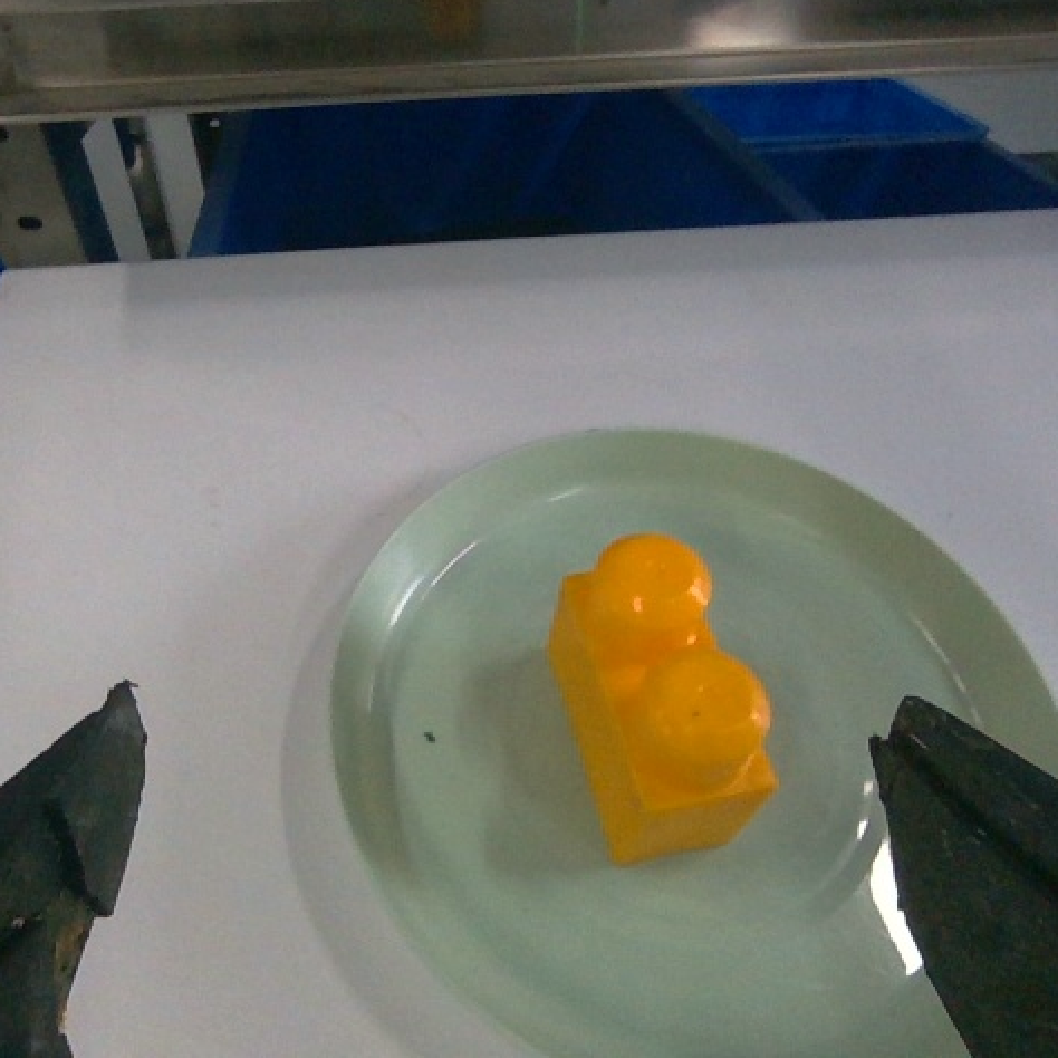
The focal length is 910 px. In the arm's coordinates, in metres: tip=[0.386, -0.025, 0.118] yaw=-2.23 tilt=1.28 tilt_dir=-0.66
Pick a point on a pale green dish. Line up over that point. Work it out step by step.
Pale green dish: pixel (766, 945)
Spot straight below the gripper: (489, 1030)
Offset right in the image ≈ 0.065 m
Offset up in the image ≈ 0.019 m
Image right, in the arm's axes = (cos(yaw), sin(yaw)) = (cos(-2.23), sin(-2.23)) = (-0.612, -0.790)
Image up, in the arm's axes = (-sin(yaw), cos(yaw)) = (0.790, -0.612)
Move = offset right · image right + offset up · image up = 0.065 · (-0.612, -0.790) + 0.019 · (0.790, -0.612) = (-0.025, -0.063) m
Goal = tip + move = (0.386, -0.025) + (-0.025, -0.063) = (0.361, -0.088) m
Distance to move = √((-0.025)² + (-0.063)²) = 0.068 m
Lined up to begin with (within 0.02 m)? 0.068 ≥ 0.02, so no
